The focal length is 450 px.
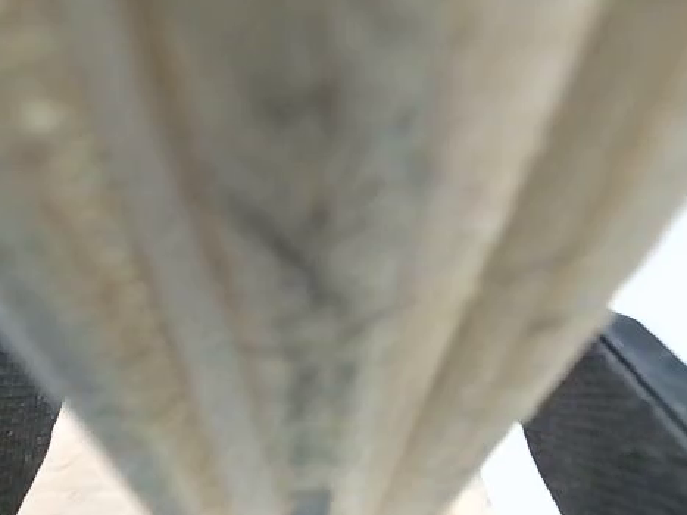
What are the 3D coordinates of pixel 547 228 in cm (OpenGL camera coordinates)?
(2.8, 0.4, -6.6)

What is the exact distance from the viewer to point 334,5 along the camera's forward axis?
51mm

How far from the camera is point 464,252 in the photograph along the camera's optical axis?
6.5 centimetres

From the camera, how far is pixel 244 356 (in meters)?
0.069

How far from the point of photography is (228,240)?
61mm

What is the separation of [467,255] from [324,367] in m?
0.027

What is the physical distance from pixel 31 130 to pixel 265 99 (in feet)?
0.102

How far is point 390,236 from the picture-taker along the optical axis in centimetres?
6.2

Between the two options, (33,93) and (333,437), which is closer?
(33,93)

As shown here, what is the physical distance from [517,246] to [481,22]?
0.029m

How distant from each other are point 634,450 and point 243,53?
0.071 meters

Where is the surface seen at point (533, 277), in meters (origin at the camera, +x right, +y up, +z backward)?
(0.027, -0.003, -0.069)

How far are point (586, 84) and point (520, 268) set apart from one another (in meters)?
0.025

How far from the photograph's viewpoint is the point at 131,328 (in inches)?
2.60

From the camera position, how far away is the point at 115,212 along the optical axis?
60 mm

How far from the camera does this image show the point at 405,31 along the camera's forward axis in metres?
0.053

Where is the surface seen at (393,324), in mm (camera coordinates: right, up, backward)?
(7, -10, -67)

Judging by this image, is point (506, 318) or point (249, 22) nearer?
point (249, 22)

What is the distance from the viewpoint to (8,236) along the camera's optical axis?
0.195 feet

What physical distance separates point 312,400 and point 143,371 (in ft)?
0.093

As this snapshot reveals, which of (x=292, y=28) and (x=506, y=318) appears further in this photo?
(x=506, y=318)
